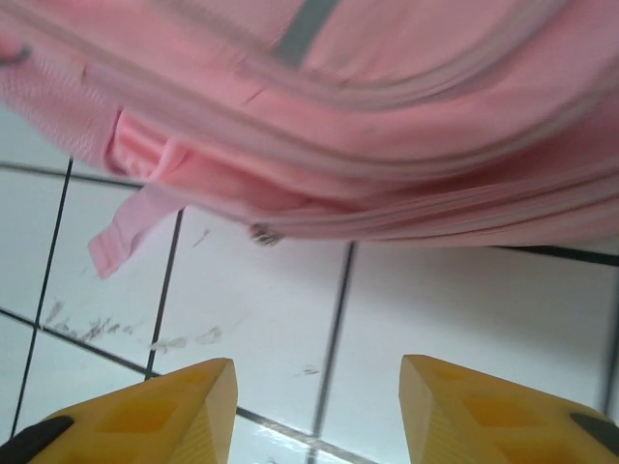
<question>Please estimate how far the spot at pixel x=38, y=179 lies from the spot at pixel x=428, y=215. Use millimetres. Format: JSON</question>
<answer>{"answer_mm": 267}</answer>
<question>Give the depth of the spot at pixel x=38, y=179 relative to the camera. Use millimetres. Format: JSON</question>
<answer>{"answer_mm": 261}</answer>
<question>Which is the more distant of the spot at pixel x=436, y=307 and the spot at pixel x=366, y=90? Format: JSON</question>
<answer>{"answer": "spot at pixel x=436, y=307"}</answer>
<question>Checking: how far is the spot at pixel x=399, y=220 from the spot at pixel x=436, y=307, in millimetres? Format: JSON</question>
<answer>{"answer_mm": 50}</answer>
